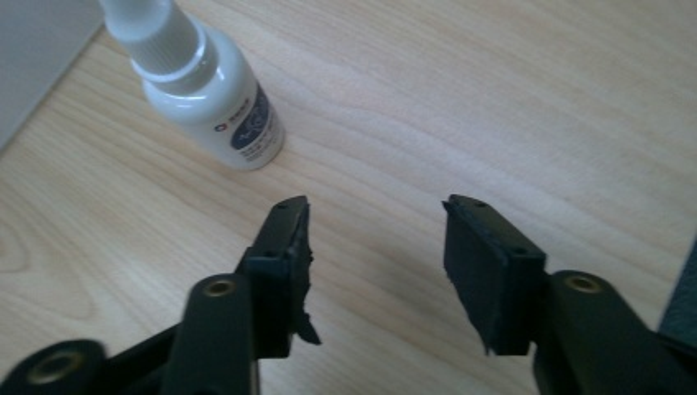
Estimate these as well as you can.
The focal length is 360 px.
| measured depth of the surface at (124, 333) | 14 centimeters |
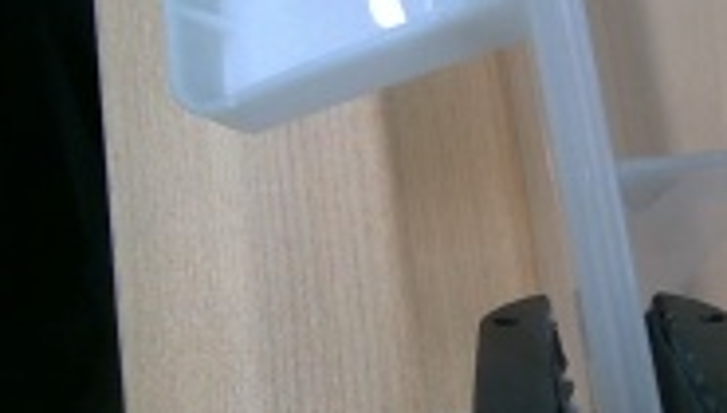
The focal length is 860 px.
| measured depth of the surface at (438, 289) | 17 centimeters |
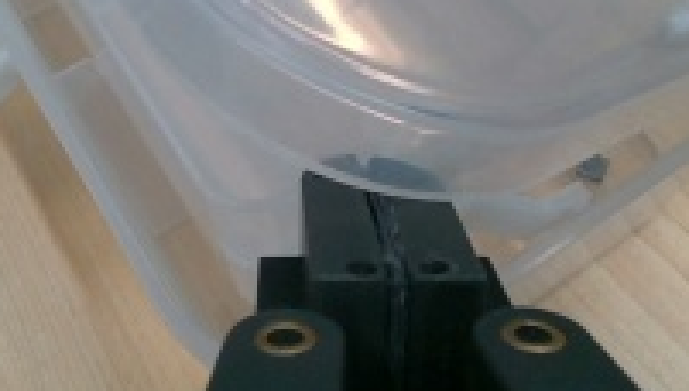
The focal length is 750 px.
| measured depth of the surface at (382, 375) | 8 centimeters |
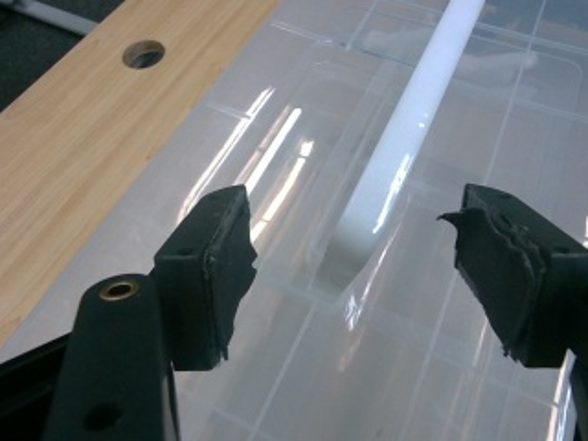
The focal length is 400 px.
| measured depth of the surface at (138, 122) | 43 centimeters |
